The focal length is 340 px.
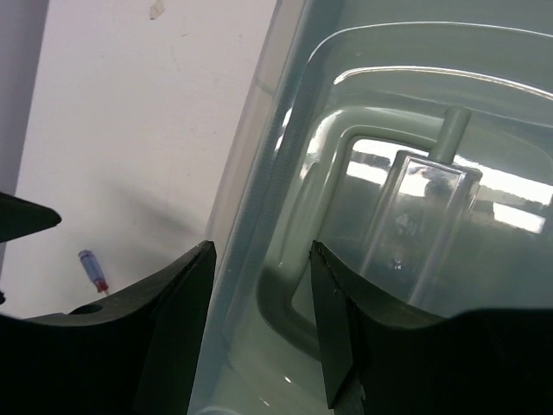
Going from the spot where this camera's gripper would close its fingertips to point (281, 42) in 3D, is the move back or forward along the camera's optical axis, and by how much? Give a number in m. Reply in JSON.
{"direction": "forward", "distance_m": 0.238}

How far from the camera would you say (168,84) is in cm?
46.5

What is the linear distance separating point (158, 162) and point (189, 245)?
0.127 meters

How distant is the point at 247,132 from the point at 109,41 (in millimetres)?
300

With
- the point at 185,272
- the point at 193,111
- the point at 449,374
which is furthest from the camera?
the point at 193,111

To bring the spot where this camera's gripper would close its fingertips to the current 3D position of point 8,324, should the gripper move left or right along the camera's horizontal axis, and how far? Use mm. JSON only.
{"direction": "left", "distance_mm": 26}

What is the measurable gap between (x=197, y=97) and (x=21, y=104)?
41.9 centimetres

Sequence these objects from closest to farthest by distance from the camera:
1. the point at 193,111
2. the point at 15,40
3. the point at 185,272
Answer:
the point at 185,272 → the point at 193,111 → the point at 15,40

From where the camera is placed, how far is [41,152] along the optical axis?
602 mm

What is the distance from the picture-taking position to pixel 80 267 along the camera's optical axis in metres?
0.554

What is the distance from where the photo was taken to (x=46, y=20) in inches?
23.29

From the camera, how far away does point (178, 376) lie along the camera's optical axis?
0.096 m

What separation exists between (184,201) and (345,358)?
40.3 cm

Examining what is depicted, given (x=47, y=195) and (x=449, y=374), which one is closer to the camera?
(x=449, y=374)

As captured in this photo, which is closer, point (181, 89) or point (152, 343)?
point (152, 343)

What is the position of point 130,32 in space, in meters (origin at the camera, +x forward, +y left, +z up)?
(0.496, 0.216, 0.267)

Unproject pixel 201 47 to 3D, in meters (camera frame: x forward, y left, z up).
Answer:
(0.438, 0.098, 0.216)

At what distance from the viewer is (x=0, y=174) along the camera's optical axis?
2.074ft

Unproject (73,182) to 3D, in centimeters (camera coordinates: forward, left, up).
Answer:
(56.1, 34.1, 5.0)

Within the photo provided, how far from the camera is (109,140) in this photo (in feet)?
1.705

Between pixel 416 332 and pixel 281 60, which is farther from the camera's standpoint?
pixel 281 60

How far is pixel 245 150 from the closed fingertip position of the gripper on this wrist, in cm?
27.8

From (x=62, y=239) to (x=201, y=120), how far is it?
0.345 m

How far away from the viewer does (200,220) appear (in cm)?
44.1

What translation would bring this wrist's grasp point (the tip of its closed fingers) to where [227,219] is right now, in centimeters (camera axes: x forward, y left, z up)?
(27.3, 5.5, 0.9)

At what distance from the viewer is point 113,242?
0.518 meters

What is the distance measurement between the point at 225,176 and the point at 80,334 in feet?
1.251
